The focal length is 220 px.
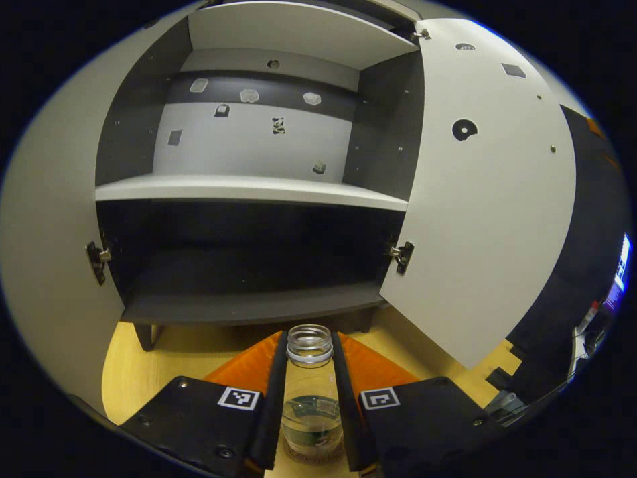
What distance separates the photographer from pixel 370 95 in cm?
40.4

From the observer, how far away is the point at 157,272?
0.315 meters

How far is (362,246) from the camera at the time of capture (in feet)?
1.511

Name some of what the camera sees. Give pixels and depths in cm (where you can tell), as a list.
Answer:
- round coaster (313,460)
- dark bottom shelf (244,307): 29.7 cm

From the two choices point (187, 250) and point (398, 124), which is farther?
point (187, 250)

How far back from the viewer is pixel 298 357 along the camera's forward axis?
0.113 meters

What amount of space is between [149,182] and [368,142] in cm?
44.0

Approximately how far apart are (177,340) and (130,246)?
222mm

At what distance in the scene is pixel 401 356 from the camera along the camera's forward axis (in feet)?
1.245

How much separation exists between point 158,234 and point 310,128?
0.472 metres

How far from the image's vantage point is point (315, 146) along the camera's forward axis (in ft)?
1.593

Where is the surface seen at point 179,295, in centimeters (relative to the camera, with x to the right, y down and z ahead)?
(-22.2, 10.3, 28.0)

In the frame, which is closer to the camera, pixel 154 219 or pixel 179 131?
pixel 179 131

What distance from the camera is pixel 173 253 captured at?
0.391 m

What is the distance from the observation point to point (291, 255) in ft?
1.591

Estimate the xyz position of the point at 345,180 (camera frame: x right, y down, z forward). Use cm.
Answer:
(7.0, -17.2, 53.6)

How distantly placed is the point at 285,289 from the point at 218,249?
204mm

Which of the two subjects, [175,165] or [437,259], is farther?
[175,165]
